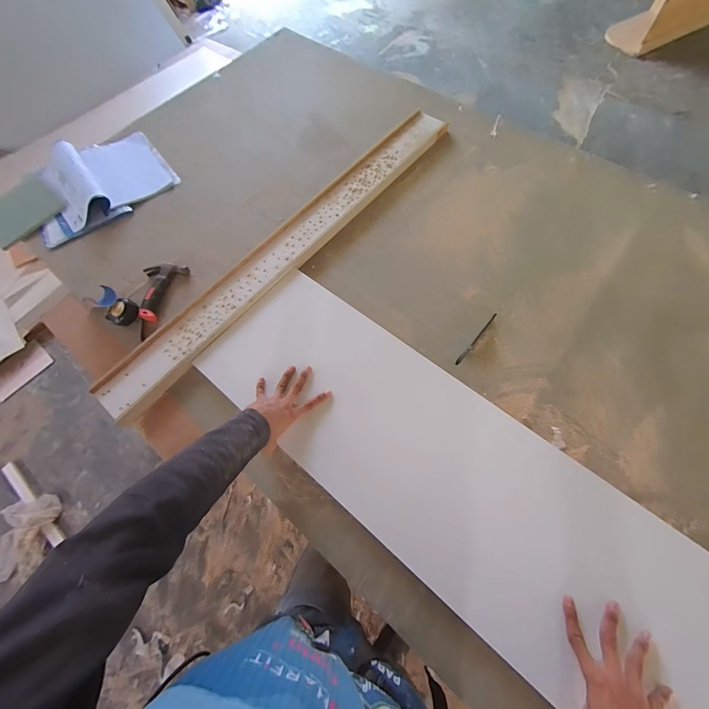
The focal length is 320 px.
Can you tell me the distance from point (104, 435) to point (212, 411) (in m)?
1.170

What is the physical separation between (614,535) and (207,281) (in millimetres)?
965

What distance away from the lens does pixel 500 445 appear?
1.836 feet

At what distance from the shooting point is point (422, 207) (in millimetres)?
850

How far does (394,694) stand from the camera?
1.424ft

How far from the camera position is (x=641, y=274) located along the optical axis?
75.2 centimetres

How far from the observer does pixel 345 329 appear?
2.278 feet

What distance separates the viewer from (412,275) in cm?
76.2

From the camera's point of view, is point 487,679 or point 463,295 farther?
point 463,295

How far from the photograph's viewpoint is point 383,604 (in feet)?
1.698

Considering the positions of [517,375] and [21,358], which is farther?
[21,358]

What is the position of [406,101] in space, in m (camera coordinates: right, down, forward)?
(0.167, -0.810, 1.018)

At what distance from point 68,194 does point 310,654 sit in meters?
1.194

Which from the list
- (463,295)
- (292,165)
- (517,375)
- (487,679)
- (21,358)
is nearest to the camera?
(487,679)

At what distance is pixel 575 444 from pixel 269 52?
4.897 ft

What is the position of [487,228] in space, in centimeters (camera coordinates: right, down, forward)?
(33.3, -31.5, 79.3)

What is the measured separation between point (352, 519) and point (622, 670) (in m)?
0.410

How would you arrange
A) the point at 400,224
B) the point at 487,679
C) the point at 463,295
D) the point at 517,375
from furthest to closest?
the point at 400,224, the point at 463,295, the point at 517,375, the point at 487,679

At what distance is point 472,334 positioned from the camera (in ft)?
2.279

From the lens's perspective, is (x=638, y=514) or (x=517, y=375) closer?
(x=638, y=514)

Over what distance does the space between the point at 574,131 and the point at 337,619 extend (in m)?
2.685

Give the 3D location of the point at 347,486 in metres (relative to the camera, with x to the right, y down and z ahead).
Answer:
(-0.012, 0.242, 0.582)

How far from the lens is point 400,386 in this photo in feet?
2.027
